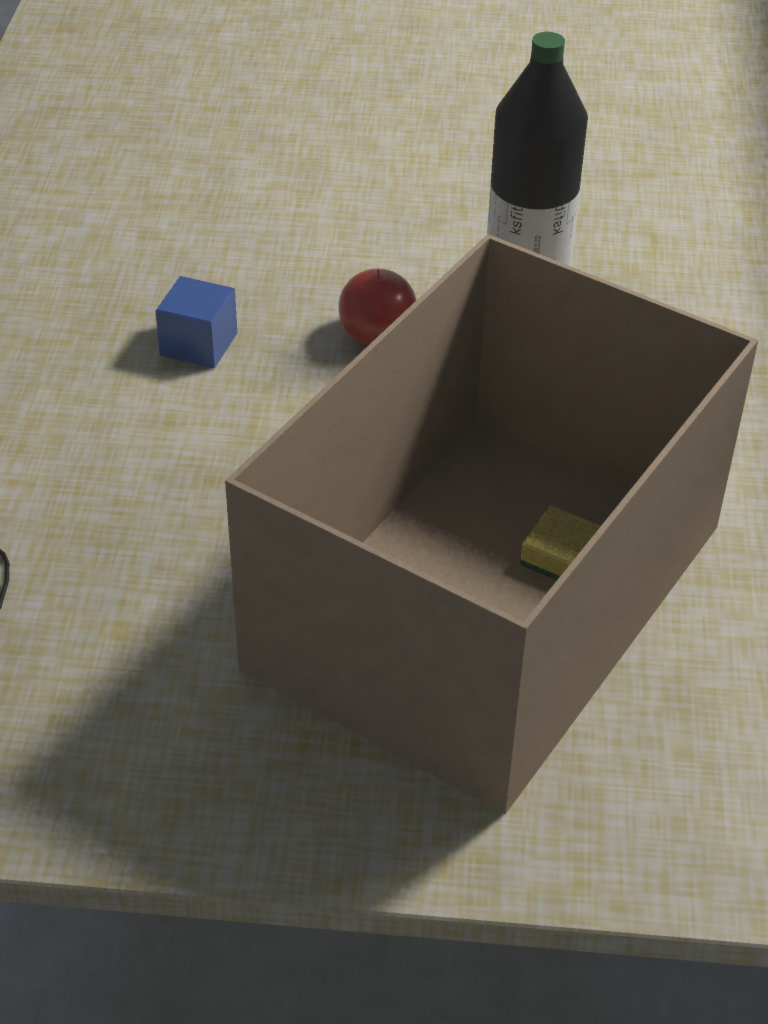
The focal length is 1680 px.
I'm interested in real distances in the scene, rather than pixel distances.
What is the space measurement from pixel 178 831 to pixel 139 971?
87.7 cm

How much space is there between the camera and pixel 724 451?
4.725 feet

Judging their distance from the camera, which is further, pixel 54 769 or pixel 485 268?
pixel 485 268

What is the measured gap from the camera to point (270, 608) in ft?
4.35

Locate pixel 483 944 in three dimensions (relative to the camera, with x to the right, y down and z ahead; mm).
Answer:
(126, 548, 2131)

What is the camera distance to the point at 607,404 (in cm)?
151.6

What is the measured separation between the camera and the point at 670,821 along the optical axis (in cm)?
130.9

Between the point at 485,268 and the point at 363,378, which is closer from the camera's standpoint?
the point at 363,378

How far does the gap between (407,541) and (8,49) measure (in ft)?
3.25

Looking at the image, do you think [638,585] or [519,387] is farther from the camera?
[519,387]

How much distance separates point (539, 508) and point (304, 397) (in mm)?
270

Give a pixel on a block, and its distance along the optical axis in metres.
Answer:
(196, 321), 1.648 metres

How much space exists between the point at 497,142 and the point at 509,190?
1.86 inches

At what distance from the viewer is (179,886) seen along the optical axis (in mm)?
1261

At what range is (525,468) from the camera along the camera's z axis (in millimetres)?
1585

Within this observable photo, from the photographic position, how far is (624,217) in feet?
6.17

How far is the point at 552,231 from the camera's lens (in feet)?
5.39

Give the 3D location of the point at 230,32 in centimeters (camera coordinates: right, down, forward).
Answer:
(-19.7, -61.5, 215.7)
